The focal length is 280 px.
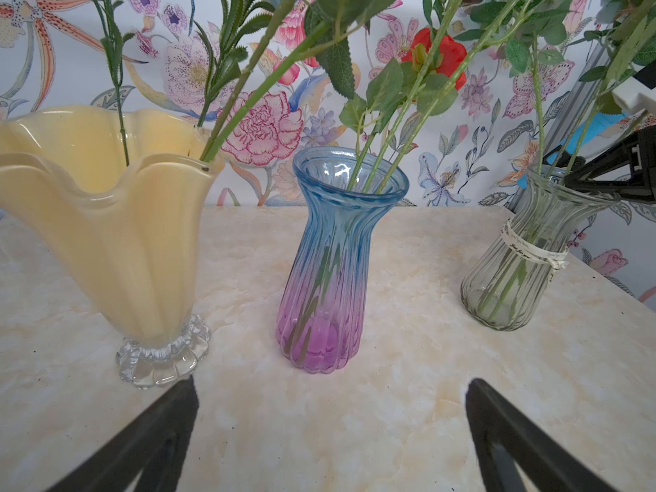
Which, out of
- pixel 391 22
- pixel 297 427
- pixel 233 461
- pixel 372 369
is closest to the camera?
pixel 233 461

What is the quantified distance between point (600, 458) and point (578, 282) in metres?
0.36

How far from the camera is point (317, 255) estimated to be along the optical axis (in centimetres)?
25.2

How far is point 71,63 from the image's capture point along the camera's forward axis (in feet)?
1.28

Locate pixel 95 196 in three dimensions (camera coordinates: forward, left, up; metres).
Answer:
(0.149, 0.124, 0.025)

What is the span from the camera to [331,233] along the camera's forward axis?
0.23 metres

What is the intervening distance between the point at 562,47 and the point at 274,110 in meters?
0.65

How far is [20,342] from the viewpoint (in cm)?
30.0

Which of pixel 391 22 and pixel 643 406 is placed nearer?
pixel 643 406

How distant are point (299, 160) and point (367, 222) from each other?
75mm

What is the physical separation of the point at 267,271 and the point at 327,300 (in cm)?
19.7

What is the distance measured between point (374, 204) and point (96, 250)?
192mm

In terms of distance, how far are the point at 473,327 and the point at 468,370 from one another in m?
0.07

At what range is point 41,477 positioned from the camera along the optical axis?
224mm

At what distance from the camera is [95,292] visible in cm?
21.5

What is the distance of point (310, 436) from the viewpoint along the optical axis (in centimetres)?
27.3

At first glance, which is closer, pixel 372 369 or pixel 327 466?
pixel 327 466

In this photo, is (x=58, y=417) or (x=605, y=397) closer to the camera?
(x=58, y=417)

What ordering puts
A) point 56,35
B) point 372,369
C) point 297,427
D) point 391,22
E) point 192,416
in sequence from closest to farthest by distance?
point 192,416 < point 297,427 < point 372,369 < point 56,35 < point 391,22

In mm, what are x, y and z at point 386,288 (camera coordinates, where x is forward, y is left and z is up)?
(450, -95, -63)

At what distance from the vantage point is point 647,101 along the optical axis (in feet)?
0.97

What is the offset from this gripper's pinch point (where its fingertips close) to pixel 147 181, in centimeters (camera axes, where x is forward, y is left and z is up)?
(7.4, 11.2, 8.6)

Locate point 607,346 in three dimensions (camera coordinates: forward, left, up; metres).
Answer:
(0.423, -0.433, -0.145)

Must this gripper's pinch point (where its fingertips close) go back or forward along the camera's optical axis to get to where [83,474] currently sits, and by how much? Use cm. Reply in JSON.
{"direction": "back", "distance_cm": 3.5}

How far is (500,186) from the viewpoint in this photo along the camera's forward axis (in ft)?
2.52

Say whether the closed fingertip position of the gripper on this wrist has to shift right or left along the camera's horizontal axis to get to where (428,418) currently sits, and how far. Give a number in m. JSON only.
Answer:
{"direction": "right", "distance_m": 0.108}

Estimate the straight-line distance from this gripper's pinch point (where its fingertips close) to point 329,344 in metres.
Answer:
0.20
